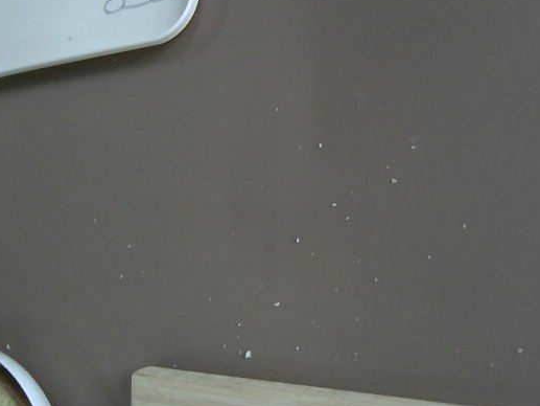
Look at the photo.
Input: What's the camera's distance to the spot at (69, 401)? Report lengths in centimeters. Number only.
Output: 35.7
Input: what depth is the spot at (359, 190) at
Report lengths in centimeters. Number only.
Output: 27.4
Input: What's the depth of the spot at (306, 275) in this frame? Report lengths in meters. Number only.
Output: 0.285
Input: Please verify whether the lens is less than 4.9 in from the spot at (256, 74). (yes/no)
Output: No
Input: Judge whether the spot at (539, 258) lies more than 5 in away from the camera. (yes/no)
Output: Yes
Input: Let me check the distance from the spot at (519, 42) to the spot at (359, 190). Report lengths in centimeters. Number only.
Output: 11.3
